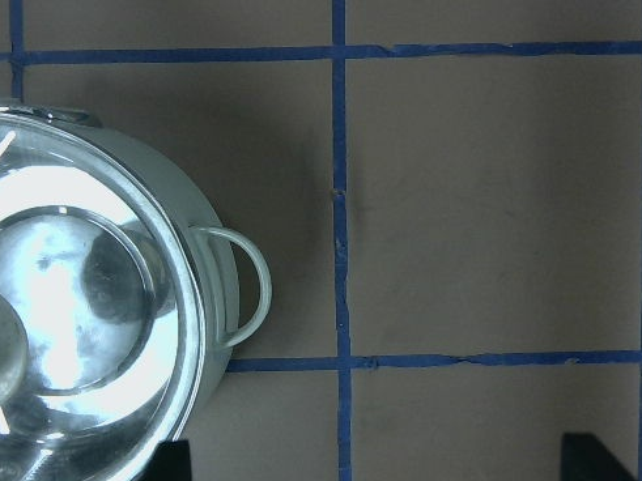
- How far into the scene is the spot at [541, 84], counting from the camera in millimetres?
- Close to 455 mm.
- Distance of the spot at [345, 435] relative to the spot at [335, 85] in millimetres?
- It comes to 272 mm.
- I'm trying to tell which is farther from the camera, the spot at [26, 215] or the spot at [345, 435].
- That's the spot at [345, 435].
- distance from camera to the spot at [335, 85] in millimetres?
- Its depth is about 456 mm.
